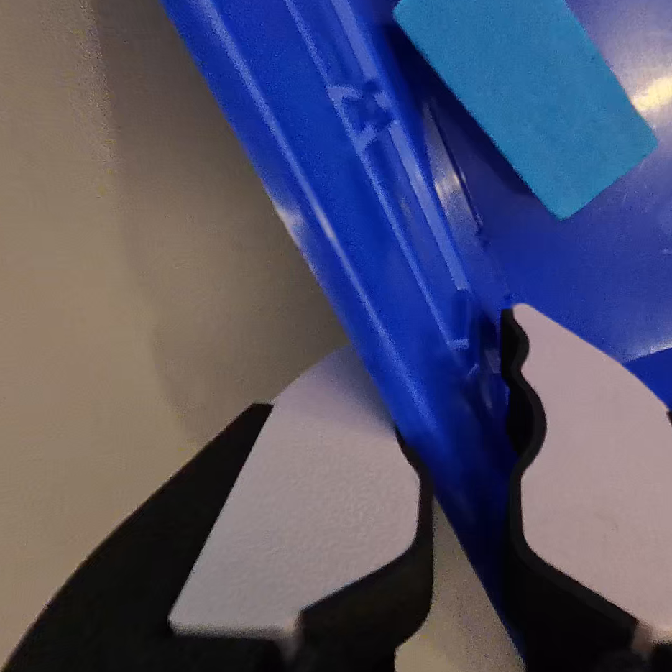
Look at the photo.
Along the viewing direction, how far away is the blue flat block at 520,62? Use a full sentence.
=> The distance between the camera and the blue flat block at 520,62 comes out to 4.8 inches.
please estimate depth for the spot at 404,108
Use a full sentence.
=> In this image, the depth of the spot at 404,108 is roughly 5.0 inches.
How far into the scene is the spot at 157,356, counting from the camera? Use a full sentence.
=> From where the picture was taken, the spot at 157,356 is about 8.5 inches away.
